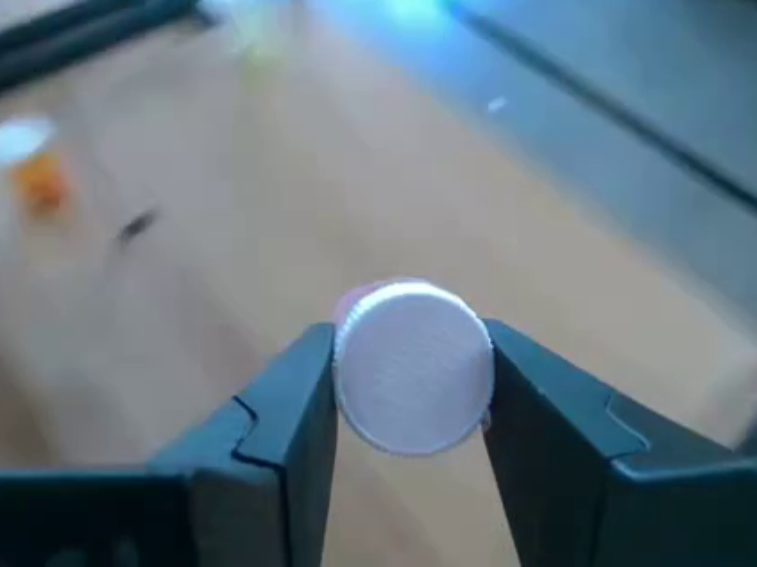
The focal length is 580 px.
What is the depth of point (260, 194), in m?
0.53
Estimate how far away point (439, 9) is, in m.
2.21
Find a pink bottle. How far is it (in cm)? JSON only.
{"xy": [412, 367], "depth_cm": 9.4}
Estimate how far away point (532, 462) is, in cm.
7.8
